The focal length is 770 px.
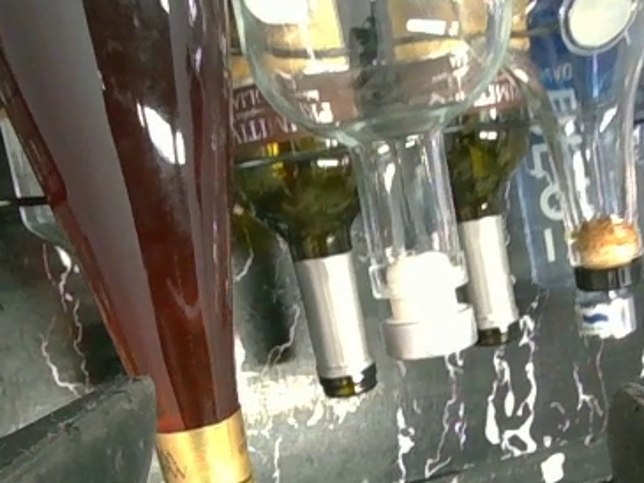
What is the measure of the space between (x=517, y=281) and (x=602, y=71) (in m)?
0.20

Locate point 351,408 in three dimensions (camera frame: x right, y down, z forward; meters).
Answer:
(0.018, 0.095, 0.429)

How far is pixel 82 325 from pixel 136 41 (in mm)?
189

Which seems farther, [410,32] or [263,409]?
[263,409]

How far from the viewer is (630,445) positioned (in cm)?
12.9

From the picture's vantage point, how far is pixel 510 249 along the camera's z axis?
0.48 meters

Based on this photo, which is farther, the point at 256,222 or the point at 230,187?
the point at 256,222

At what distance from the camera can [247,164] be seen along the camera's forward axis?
348 mm

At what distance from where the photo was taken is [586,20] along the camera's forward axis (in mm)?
316

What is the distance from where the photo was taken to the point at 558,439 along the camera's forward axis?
1.610 feet

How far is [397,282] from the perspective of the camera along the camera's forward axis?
259 mm

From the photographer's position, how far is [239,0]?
252 millimetres

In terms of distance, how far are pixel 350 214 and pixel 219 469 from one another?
0.15 m

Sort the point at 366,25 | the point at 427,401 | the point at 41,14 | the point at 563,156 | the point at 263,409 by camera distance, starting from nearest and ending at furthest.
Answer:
the point at 41,14
the point at 366,25
the point at 563,156
the point at 263,409
the point at 427,401

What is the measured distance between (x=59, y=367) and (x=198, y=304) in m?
0.16

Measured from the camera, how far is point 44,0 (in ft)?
0.71

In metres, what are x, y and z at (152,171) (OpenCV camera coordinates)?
(-0.048, -0.020, 0.228)

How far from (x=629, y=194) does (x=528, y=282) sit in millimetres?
188

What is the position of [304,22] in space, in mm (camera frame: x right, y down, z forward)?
(-5, -67, 241)

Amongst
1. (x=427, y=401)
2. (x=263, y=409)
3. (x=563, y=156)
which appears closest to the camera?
(x=563, y=156)

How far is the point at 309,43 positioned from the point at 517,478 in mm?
348

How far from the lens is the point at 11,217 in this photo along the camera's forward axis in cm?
35.9
